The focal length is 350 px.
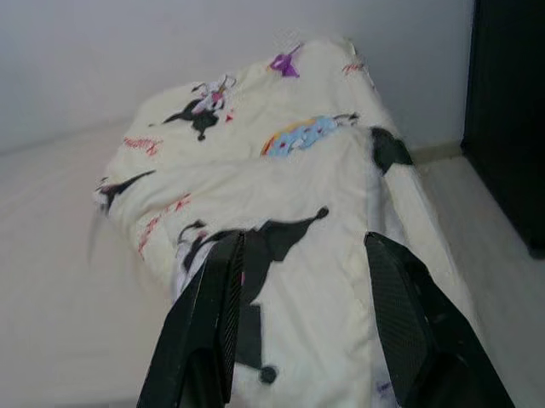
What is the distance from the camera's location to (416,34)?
931 mm

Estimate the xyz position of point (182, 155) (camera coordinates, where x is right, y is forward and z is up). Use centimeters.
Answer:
(-19.8, 76.2, 9.9)

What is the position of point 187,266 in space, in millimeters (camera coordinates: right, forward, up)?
(-111, 455, -86)

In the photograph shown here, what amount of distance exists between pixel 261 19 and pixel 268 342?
860 millimetres

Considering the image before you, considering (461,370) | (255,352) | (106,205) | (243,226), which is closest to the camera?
(461,370)

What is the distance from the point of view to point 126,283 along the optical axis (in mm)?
605

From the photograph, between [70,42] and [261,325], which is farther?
[70,42]

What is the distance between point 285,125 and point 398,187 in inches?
12.08

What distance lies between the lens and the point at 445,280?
394 mm

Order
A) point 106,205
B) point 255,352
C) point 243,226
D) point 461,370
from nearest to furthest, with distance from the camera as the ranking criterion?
1. point 461,370
2. point 255,352
3. point 243,226
4. point 106,205

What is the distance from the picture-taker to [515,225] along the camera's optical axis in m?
0.948

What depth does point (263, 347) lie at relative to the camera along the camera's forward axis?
333mm

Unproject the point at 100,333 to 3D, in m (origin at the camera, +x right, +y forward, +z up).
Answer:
(-0.272, 0.547, -0.210)

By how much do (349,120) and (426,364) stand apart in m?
0.611

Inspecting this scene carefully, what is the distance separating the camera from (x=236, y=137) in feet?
2.470

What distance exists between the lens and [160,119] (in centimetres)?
90.1

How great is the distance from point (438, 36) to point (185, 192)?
81.7 centimetres

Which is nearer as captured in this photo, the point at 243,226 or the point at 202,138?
the point at 243,226

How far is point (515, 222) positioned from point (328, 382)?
90.3cm

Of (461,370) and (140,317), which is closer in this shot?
(461,370)

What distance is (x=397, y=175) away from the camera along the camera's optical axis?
1.656 ft

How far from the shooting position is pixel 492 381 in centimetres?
6.1

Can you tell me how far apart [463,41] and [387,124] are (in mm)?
567
